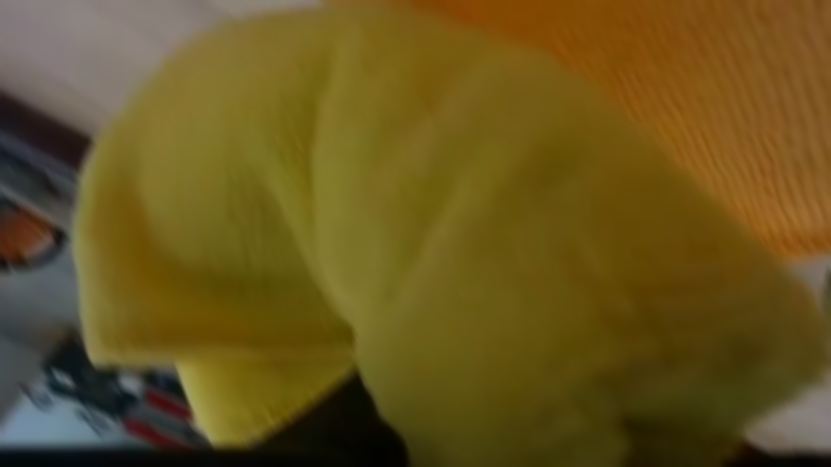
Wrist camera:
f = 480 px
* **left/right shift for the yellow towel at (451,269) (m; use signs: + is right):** -0.008
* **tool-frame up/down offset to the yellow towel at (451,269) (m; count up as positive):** 0.033
